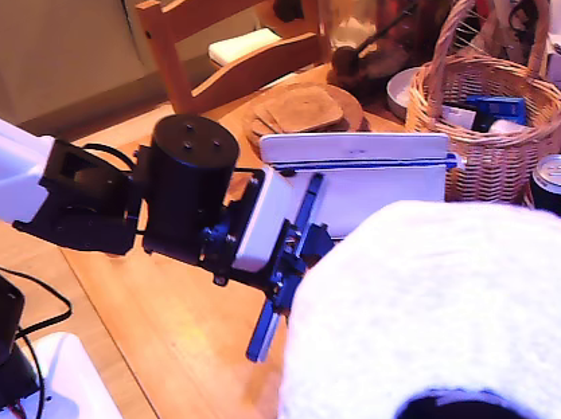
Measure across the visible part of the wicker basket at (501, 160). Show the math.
True size ≈ 19.0 cm
Edges: (411, 85), (558, 88)
Size in the image = √((558 - 411)² + (88 - 85)²) = 147 px
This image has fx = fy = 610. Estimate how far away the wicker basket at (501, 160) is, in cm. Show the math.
Distance = focal length · true size / size in the image = 610 · 19.0 / 147 = 78.8 cm
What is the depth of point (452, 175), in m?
0.78
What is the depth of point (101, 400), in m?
0.65
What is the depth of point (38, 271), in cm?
78.3
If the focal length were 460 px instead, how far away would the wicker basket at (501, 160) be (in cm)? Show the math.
Distance = focal length · true size / size in the image = 460 · 19.0 / 147 = 59.5 cm
